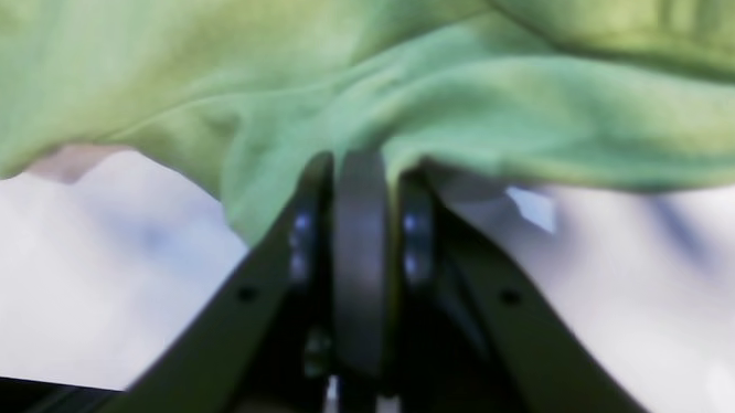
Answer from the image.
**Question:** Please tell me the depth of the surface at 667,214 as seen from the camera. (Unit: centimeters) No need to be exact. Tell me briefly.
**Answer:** Along the camera's viewing axis, the surface at 667,214 is 14 cm out.

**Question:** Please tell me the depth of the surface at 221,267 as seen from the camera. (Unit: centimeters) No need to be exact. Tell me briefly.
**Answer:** Along the camera's viewing axis, the surface at 221,267 is 18 cm out.

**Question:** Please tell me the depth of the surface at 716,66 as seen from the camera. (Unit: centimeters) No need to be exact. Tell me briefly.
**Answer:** Along the camera's viewing axis, the surface at 716,66 is 11 cm out.

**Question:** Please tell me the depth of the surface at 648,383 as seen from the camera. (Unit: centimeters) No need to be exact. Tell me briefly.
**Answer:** Along the camera's viewing axis, the surface at 648,383 is 15 cm out.

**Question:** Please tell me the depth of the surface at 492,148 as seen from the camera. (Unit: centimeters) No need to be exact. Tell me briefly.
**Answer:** Along the camera's viewing axis, the surface at 492,148 is 12 cm out.

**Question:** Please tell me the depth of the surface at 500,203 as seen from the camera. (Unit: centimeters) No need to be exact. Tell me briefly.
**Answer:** Along the camera's viewing axis, the surface at 500,203 is 15 cm out.

